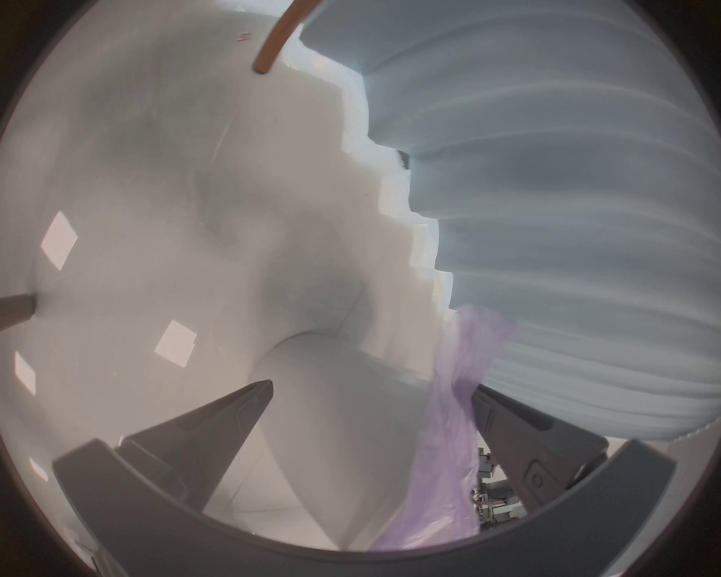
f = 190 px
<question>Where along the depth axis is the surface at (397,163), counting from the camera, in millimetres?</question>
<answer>Looks like 402 millimetres.</answer>
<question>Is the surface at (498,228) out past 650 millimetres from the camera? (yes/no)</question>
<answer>no</answer>
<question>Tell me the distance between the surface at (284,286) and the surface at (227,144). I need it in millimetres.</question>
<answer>That's roughly 202 millimetres.</answer>
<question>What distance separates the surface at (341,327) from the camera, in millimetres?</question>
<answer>Somewhere near 344 millimetres.</answer>
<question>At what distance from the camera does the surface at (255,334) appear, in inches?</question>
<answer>9.3 inches from the camera.</answer>
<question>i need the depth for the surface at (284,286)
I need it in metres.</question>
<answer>About 0.259 metres.</answer>
